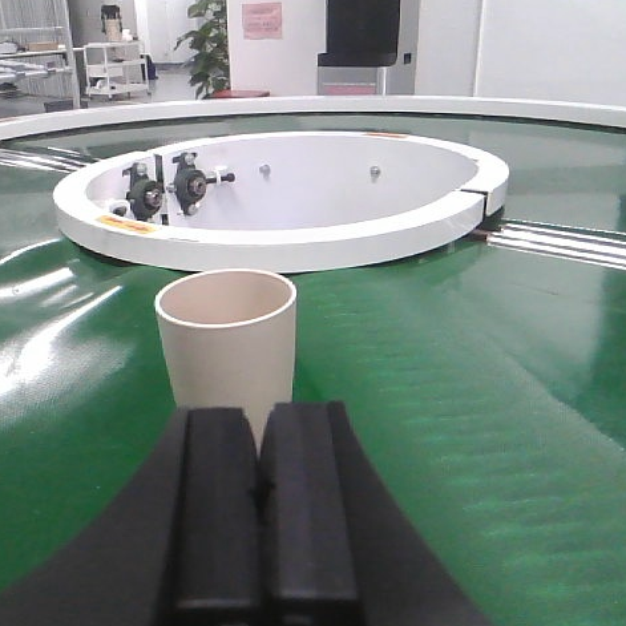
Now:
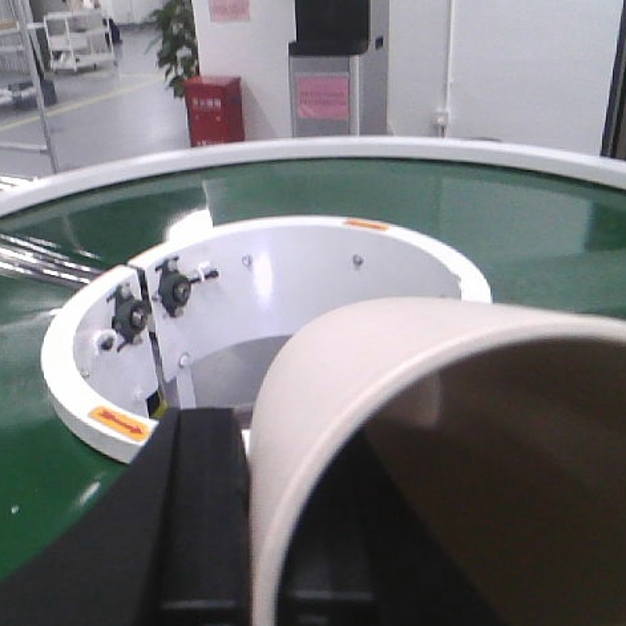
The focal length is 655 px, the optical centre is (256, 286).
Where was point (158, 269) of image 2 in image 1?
[175, 160]
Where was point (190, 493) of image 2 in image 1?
on the gripper
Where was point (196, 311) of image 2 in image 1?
[209, 214]
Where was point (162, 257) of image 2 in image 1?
[180, 150]
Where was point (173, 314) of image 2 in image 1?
[187, 211]
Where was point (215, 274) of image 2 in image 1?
[232, 178]
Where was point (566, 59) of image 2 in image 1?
[592, 81]
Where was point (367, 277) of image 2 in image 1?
[384, 188]
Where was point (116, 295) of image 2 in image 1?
[131, 171]
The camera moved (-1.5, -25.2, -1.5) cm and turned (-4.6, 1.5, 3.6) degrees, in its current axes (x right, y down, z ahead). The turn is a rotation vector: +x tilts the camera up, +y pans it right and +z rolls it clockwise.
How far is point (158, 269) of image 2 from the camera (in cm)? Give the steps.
Same point in image 1: (175, 160)
Lens distortion: small
Corrected for the turn = (175, 160) rotated by (4.6, -1.5, -3.6) degrees = (146, 110)
Disparity in y = 110 - 269 = -159 px
Pixels from centre = 110 - 286 = -176 px
Depth = (focal length * move down - pixels from centre * move ahead) / disparity = (655 * (-25.2) - (-176) * (-1.5)) / (-159) = (-16506 - 264) / (-159) = -16770 / (-159) = 105.5 cm
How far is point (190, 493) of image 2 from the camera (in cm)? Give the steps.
Same point in image 1: it moves with the camera, so can't triangulate
Depth: about 9.8 cm
